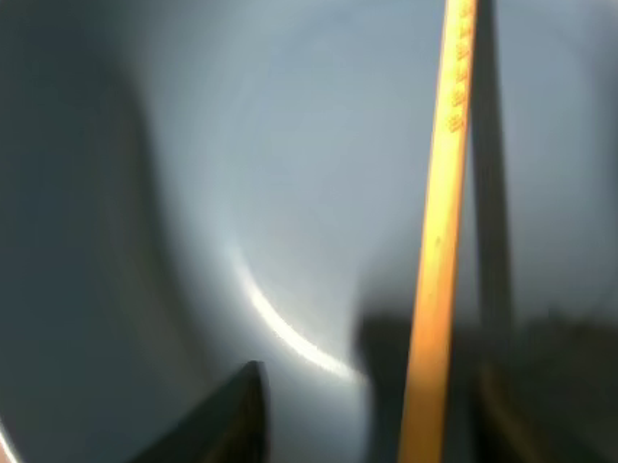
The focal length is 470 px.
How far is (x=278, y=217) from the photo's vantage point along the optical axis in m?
0.139

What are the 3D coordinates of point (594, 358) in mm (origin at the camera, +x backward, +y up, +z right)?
(-114, -33, 74)

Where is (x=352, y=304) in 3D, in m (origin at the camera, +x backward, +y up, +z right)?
(-0.131, -0.020, 0.012)

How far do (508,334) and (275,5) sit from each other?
0.115 m

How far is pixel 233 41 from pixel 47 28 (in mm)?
47

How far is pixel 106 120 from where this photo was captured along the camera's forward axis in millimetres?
130

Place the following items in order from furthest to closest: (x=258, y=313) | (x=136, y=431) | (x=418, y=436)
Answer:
1. (x=258, y=313)
2. (x=136, y=431)
3. (x=418, y=436)

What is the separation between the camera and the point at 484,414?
7.7 centimetres

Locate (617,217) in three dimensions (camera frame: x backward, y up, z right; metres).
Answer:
(-0.118, 0.004, 0.083)

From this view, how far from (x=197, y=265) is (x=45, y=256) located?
0.126 feet

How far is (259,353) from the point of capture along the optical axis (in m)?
0.134

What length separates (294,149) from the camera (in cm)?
14.0

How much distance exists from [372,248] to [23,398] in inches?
3.41

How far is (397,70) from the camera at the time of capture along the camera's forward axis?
0.136 m

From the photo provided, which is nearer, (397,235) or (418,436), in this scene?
(418,436)

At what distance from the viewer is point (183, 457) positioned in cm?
6.4

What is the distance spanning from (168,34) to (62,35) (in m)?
0.027

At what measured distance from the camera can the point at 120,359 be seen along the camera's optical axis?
119mm

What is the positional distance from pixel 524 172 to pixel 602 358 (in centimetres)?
5.3

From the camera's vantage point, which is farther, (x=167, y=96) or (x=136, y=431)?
(x=167, y=96)

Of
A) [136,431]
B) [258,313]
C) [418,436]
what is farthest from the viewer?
[258,313]

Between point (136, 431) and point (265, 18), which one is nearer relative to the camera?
point (136, 431)

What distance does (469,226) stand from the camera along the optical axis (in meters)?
0.127
